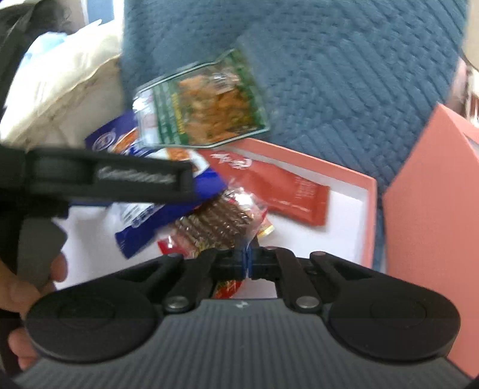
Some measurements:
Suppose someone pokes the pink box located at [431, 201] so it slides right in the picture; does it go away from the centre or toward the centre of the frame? Away from the centre.
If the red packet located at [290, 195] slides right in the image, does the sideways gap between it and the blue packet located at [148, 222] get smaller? No.
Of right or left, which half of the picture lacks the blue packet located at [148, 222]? Right.
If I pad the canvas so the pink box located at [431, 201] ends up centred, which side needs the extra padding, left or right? Right.
